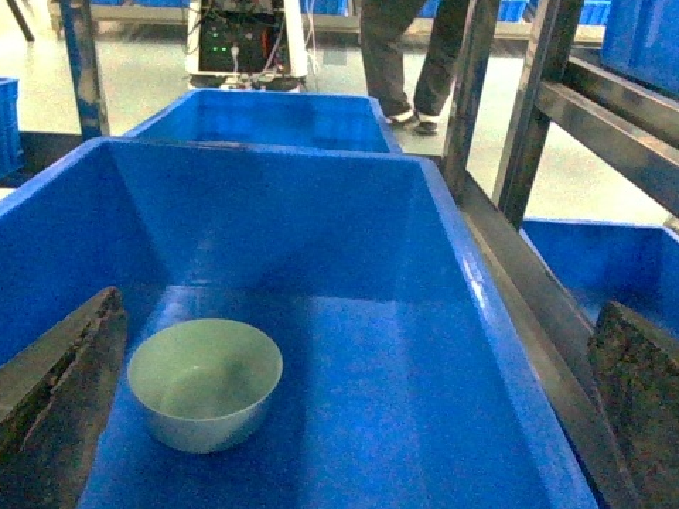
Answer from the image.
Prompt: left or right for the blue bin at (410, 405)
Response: Right.

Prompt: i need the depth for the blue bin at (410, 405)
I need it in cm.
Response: 47.8 cm.

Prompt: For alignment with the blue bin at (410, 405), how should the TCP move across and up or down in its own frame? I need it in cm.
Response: 7.4 cm to the right; 33.4 cm down.

